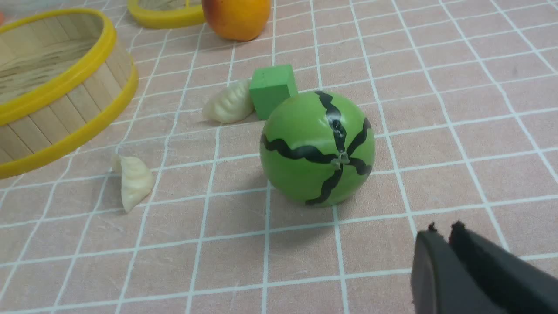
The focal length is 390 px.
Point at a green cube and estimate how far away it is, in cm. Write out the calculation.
Pixel: (272, 94)
Endpoints: (251, 96), (296, 86)
Size in pixels = √((296 − 251)² + (96 − 86)²) = 46 px
True size ≈ 4.2 cm
Distance = focal length × true size ÷ size in pixels = 390 × 4.2 ÷ 46 = 35.6 cm
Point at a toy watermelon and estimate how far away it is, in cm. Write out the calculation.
Pixel: (317, 148)
Endpoints: (259, 148), (375, 148)
Size in pixels = 375 − 259 = 116 px
True size ≈ 7.4 cm
Distance = focal length × true size ÷ size in pixels = 390 × 7.4 ÷ 116 = 24.9 cm
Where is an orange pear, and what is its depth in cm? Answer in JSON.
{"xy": [237, 17], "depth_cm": 45.6}
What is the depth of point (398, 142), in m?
0.32
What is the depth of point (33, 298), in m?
0.28
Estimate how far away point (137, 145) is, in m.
0.38
